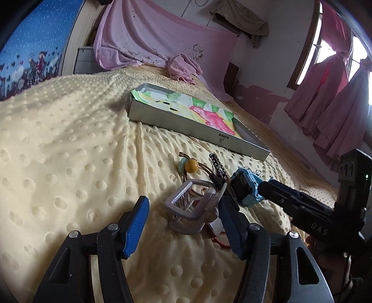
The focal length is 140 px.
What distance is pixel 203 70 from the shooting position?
1487 millimetres

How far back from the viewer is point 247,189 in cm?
17.9

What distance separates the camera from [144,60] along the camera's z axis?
100.7 cm

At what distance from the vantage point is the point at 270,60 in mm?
1116

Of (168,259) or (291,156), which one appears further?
(291,156)

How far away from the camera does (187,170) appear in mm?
180

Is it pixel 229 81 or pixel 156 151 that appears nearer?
pixel 156 151

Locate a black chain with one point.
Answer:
[218, 165]

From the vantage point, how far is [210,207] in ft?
0.391

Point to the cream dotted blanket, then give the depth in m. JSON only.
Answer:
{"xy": [69, 130], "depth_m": 0.126}

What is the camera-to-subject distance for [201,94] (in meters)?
0.855

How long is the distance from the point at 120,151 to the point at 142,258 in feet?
0.373

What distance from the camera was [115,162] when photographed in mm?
137

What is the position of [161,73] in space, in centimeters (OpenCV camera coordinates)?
(-19.8, -77.9, 108.0)

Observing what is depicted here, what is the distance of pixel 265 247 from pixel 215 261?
0.230 feet

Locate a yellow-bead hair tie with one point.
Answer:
[191,166]

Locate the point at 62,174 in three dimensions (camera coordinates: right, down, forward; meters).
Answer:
(-0.101, 0.010, 0.087)

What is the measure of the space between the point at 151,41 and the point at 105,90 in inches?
53.83

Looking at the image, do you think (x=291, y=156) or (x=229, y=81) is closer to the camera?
(x=291, y=156)

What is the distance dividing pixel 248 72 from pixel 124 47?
1.504 metres
